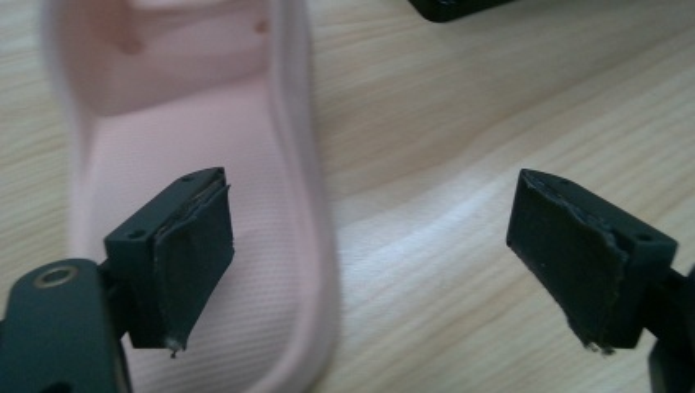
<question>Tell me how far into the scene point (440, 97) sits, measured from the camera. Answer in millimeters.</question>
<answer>Maybe 189 millimeters.</answer>
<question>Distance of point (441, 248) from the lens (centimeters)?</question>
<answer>Depth: 15.3 centimeters.</answer>
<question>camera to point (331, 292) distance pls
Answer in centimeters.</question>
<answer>Approximately 13.9 centimeters.</answer>
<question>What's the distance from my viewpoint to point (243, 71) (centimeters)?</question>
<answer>Close to 17.2 centimeters.</answer>
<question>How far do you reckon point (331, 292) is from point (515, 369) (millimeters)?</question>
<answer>About 74 millimeters.</answer>
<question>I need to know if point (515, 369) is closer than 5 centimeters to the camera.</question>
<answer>nope</answer>
